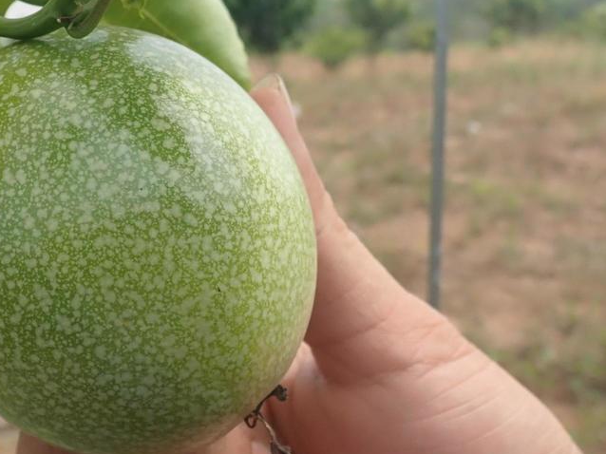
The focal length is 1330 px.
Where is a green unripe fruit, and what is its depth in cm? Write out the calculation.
Pixel: (113, 243)
Opposite edges: (9, 46), (213, 437)
Span in pixels = sqrt((213 - 9)^2 + (437 - 46)^2) = 441 px
Real span ≈ 7.3 cm
Distance = focal length * real span / span in pixels = 1330 * 7.3 / 441 = 22.0 cm
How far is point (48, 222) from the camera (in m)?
0.213
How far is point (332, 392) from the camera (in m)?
0.324
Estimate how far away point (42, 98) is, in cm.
22.2
